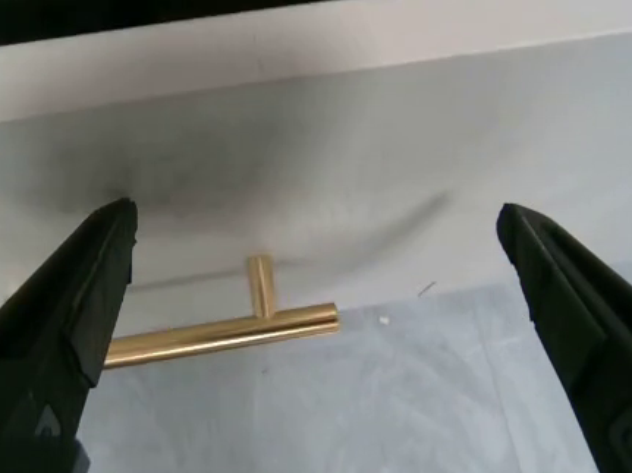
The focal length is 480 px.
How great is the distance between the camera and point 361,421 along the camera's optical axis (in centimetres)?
25.5

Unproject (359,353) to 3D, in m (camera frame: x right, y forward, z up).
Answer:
(0.023, 0.263, -0.064)

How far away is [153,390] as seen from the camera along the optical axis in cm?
25.4

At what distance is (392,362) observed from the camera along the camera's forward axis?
263mm

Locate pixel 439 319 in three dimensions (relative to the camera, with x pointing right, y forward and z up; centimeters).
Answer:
(6.7, 27.1, -4.6)

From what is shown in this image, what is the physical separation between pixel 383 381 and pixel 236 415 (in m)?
0.080

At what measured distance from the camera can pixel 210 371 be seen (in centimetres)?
25.7

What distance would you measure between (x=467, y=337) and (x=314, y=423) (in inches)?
3.77

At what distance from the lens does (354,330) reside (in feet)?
0.879

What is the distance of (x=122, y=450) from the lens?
0.243 m

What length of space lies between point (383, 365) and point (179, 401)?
11.0 centimetres

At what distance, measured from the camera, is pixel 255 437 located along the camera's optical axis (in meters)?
0.249

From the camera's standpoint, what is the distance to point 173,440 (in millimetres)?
246

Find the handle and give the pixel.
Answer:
[222,339]
